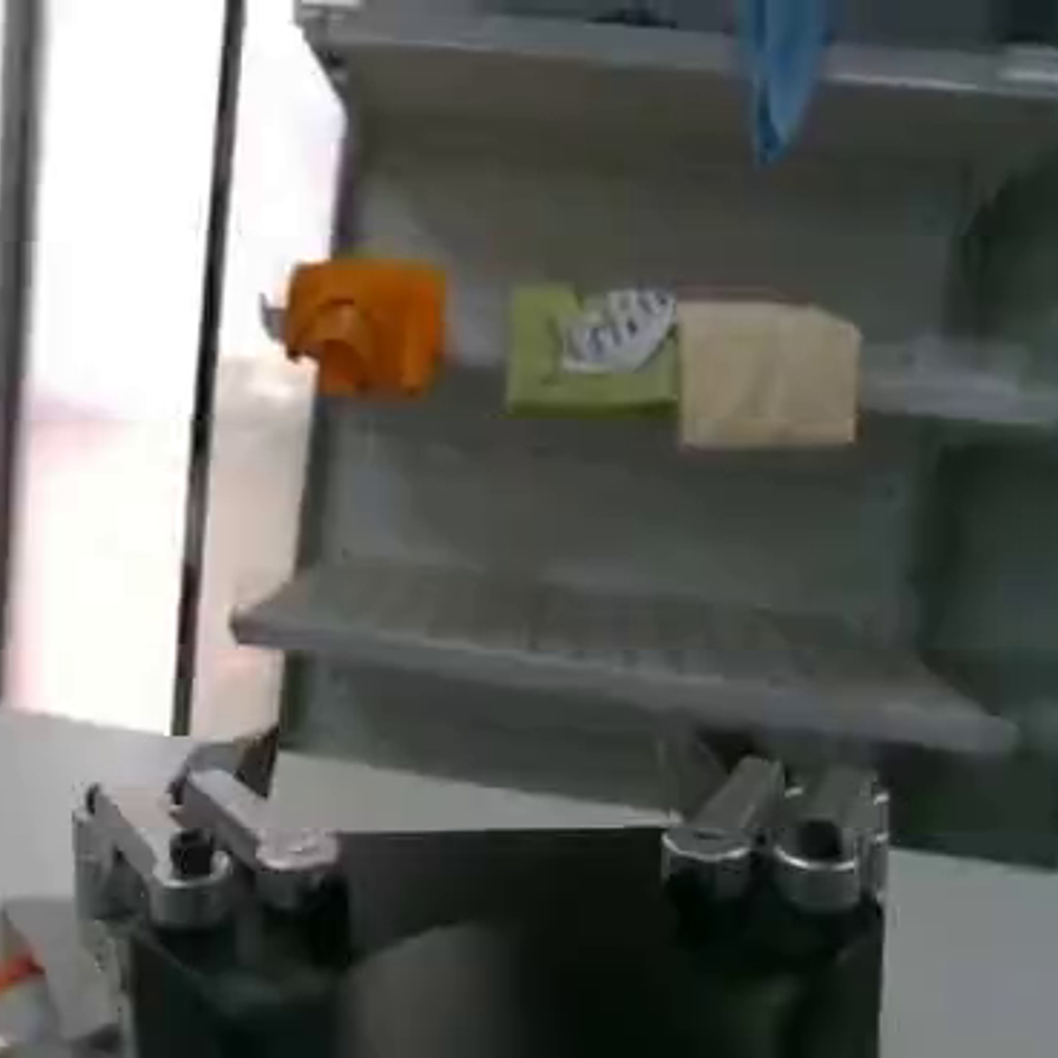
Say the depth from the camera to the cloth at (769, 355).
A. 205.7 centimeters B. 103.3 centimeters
B.
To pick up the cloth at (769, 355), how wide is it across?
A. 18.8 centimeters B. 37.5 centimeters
A.
